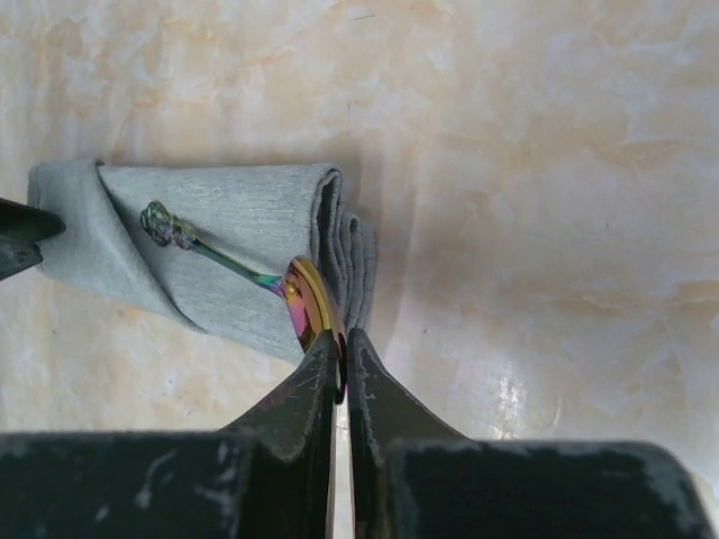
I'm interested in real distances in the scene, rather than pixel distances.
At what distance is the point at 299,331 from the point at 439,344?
68 millimetres

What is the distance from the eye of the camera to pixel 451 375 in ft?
0.651

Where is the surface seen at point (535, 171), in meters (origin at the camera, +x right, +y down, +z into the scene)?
(0.064, -0.036, 0.177)

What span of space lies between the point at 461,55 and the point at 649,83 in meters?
0.068

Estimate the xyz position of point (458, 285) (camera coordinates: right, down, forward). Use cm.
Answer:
(4.0, 0.7, 19.5)

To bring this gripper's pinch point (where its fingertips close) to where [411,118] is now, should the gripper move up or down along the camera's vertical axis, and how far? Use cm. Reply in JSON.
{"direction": "up", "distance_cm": 8.4}

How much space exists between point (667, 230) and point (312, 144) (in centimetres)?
15.1

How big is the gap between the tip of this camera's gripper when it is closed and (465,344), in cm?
6.6

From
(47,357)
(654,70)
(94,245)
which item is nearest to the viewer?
(654,70)

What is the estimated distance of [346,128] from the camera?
0.725ft

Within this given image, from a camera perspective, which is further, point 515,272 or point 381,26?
point 381,26

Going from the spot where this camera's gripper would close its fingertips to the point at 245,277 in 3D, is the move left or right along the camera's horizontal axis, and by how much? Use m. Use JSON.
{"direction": "left", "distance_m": 0.047}

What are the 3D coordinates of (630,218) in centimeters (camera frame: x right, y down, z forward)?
(9.0, -1.7, 16.1)

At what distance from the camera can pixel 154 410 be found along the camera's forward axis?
1.033 ft

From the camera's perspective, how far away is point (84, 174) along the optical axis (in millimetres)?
296

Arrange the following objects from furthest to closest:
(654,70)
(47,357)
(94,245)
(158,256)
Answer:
(47,357)
(94,245)
(158,256)
(654,70)

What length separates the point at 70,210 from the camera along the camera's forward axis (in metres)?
0.312

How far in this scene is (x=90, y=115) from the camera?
0.339m

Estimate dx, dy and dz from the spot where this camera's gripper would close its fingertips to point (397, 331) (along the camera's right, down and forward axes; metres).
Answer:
(0.021, 0.006, 0.063)

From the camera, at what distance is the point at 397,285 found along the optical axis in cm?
21.1

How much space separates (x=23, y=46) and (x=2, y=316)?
0.773 ft

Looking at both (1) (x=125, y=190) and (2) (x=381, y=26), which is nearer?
(2) (x=381, y=26)

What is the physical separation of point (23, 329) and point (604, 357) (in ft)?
1.491

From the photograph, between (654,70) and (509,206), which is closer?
(654,70)

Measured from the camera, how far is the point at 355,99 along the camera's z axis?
0.714 feet

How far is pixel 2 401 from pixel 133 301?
0.919 ft

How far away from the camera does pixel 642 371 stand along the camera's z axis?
0.161 m
